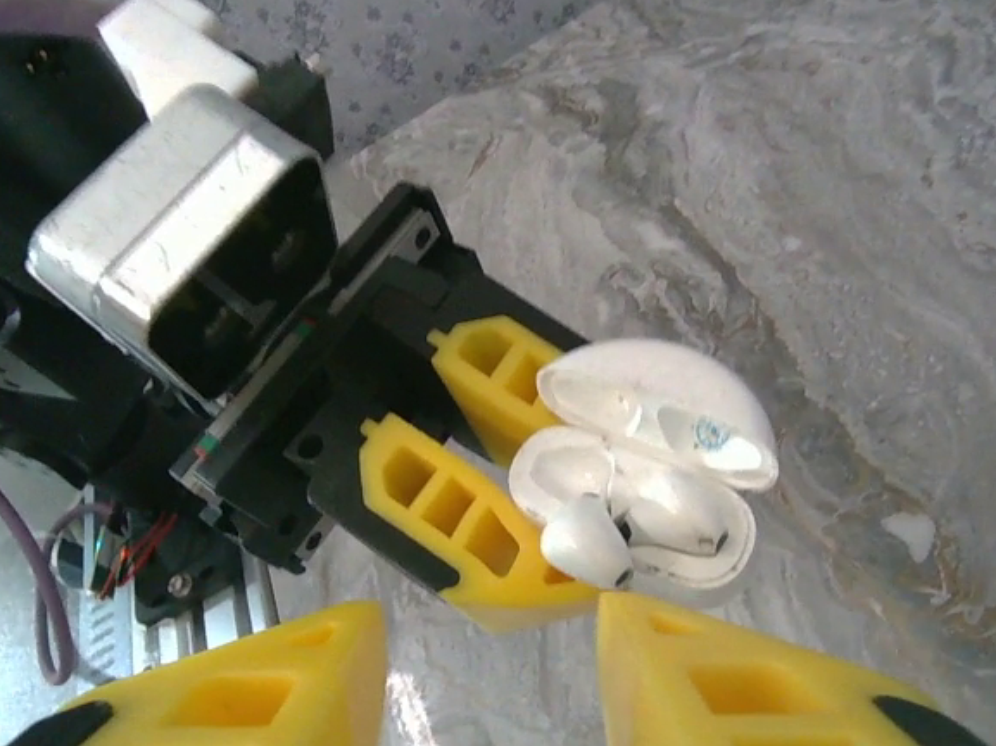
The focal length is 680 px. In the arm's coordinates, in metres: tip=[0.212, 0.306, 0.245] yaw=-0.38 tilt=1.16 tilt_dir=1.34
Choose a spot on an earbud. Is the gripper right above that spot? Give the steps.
Earbud: pixel (582, 544)
Going straight down, the gripper lands: below the image
Offset right in the image ≈ 0.011 m
Offset up in the image ≈ 0.018 m
Image right, in the arm's axes = (cos(yaw), sin(yaw)) = (cos(-0.38), sin(-0.38)) = (0.929, -0.371)
Image up, in the arm's axes = (-sin(yaw), cos(yaw)) = (0.371, 0.929)
Move = offset right × image right + offset up × image up = 0.011 × (0.929, -0.371) + 0.018 × (0.371, 0.929) = (0.017, 0.013) m
Target = tip + move = (0.212, 0.306) + (0.017, 0.013) = (0.229, 0.319) m
Distance to move = √(0.017² + 0.013²) = 0.021 m
Lined up (within 0.02 m)? 0.021 ≥ 0.02, so no
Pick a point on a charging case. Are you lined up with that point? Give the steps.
Charging case: pixel (663, 429)
Going straight down, the gripper lands: below the image
Offset right in the image ≈ 0.028 m
Offset up in the image ≈ 0.039 m
Image right, in the arm's axes = (cos(yaw), sin(yaw)) = (cos(-0.38), sin(-0.38)) = (0.929, -0.371)
Image up, in the arm's axes = (-sin(yaw), cos(yaw)) = (0.371, 0.929)
Move = offset right × image right + offset up × image up = 0.028 × (0.929, -0.371) + 0.039 × (0.371, 0.929) = (0.040, 0.026) m
Target = tip + move = (0.212, 0.306) + (0.040, 0.026) = (0.252, 0.332) m
Distance to move = √(0.040² + 0.026²) = 0.048 m
Lined up (within 0.02 m)? 0.048 ≥ 0.02, so no
